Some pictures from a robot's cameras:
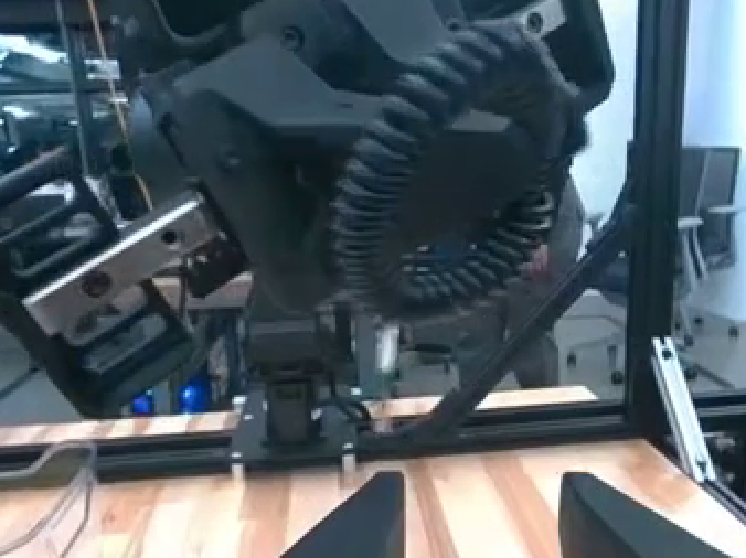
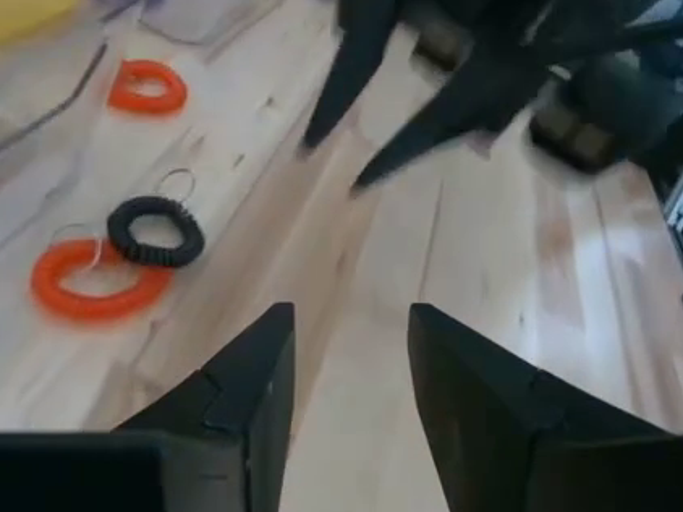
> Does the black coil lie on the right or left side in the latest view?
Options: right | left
left
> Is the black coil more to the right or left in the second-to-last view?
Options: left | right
right
